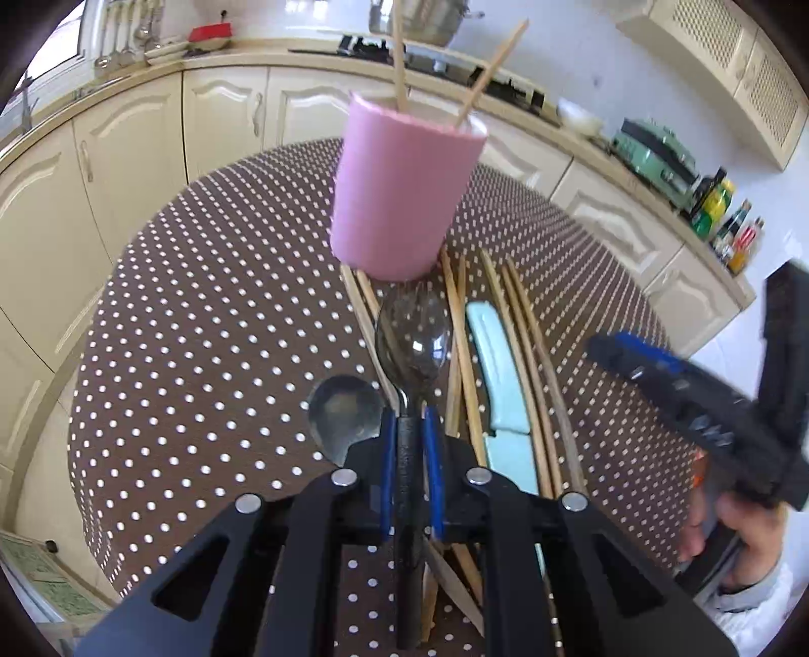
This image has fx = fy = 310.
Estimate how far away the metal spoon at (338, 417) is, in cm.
14.5
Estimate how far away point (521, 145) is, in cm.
57.7
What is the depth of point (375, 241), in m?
0.187
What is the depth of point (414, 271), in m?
0.214
